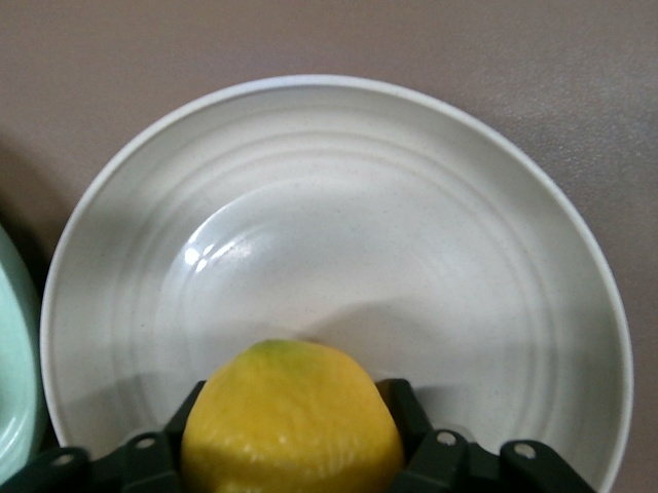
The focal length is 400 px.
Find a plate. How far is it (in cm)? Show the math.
Position in the image: (339, 247)
Endpoints: (55, 255), (618, 294)
Span in pixels = √((618 − 55)² + (294 − 255)²) = 564 px
Physical span ≈ 19.4 cm
Depth = focal length × physical span / span in pixels = 400 × 19.4 / 564 = 13.8 cm
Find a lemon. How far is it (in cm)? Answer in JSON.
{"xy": [292, 420], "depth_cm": 9.8}
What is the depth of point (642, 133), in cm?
12.6
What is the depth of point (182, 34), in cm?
14.4
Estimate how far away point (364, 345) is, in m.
0.146
